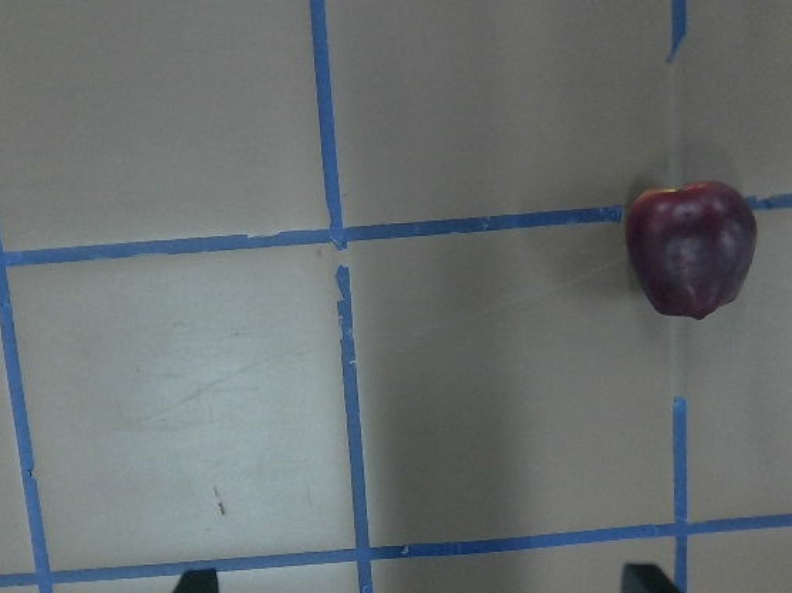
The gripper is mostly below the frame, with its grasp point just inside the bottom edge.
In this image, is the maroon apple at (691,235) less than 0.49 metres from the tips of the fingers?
Yes

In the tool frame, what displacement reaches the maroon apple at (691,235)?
Right: 0.185 metres, up: 0.096 metres, forward: 0.256 metres

